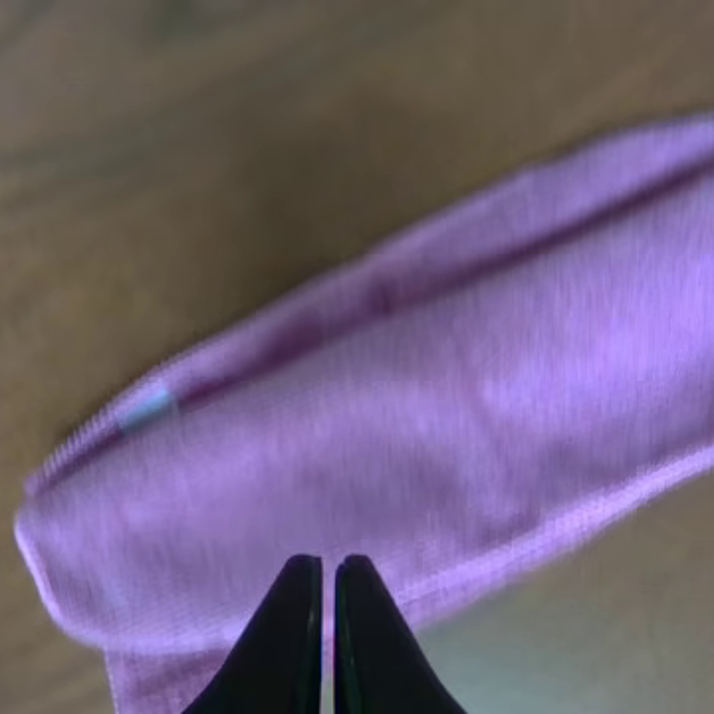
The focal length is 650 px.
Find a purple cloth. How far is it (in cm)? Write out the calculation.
Location: (673, 298)
Edge pixels: (415, 226), (566, 549)
Apparent size = sqrt((566 - 415)^2 + (549 - 226)^2) = 357 px
Actual size: about 11.8 cm
Distance = focal length * actual size / apparent size = 650 * 11.8 / 357 = 21.5 cm
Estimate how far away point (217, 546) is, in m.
0.191
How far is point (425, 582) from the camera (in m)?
0.191
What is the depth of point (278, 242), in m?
0.235
